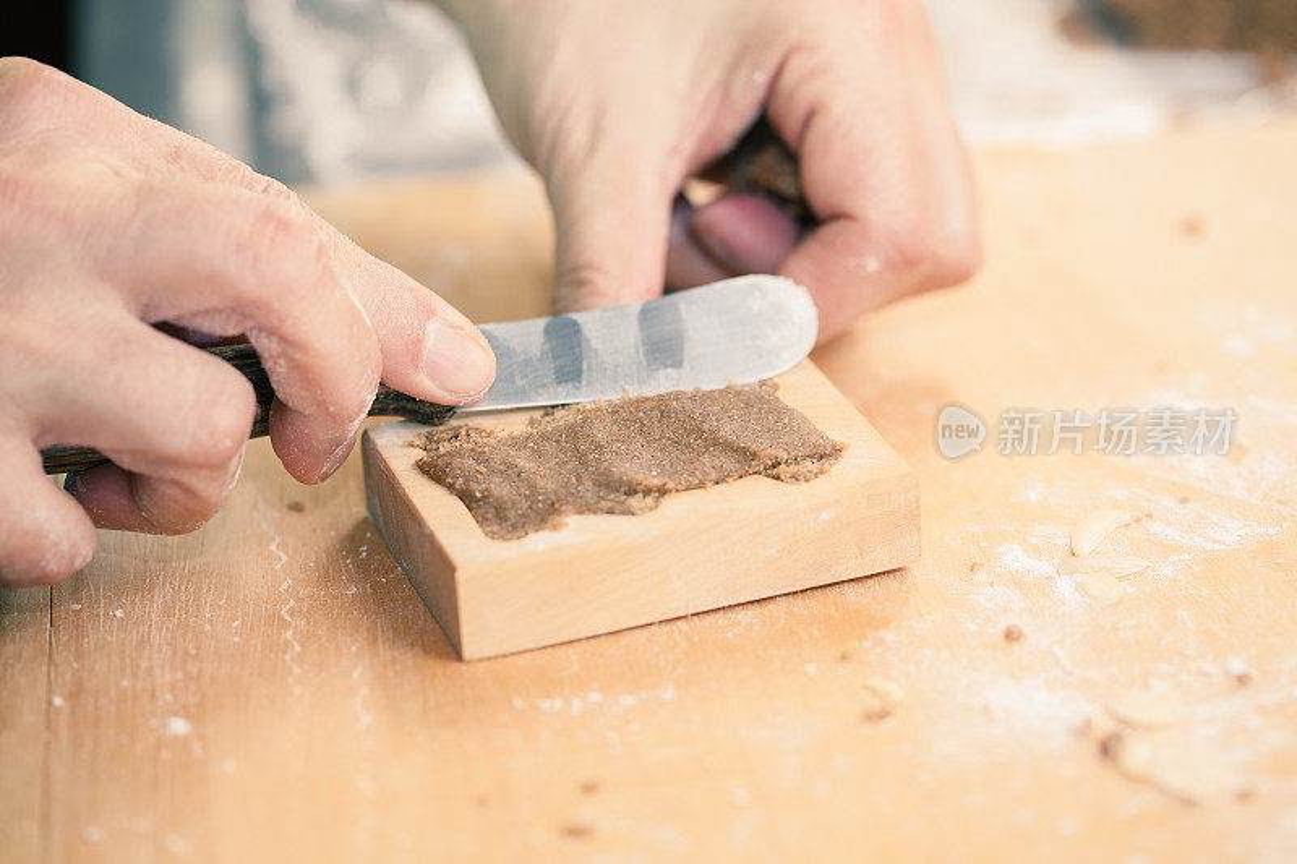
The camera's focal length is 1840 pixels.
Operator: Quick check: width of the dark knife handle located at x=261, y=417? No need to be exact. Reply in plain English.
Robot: Looks like 2 cm.
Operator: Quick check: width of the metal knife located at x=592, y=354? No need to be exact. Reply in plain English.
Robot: I'd estimate 2 cm.
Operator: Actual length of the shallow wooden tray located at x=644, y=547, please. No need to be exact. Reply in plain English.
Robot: 11 cm end to end.
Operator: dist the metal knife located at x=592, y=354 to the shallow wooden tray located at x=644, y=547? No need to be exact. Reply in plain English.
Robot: Somewhere around 6 cm.
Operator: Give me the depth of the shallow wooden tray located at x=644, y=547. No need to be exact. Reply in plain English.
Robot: It's about 37 cm away.
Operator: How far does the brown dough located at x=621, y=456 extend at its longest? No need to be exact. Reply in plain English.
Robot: Looks like 9 cm.
